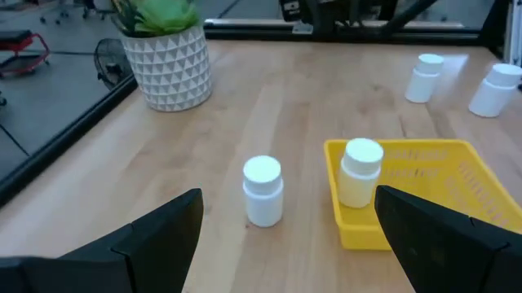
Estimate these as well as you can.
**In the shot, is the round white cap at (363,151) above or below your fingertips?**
In the shot, the round white cap at (363,151) is above the fingertips.

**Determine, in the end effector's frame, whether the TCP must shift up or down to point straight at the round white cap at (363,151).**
It's down in the gripper's frame.

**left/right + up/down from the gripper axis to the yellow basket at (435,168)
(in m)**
Move the gripper 0.182 meters right and 0.064 meters down.

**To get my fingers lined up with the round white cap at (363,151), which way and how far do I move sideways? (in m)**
From here, 0.084 meters right.

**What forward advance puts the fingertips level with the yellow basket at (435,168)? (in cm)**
17.1 centimeters along the approach axis.

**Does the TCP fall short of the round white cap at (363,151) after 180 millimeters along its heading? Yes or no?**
No

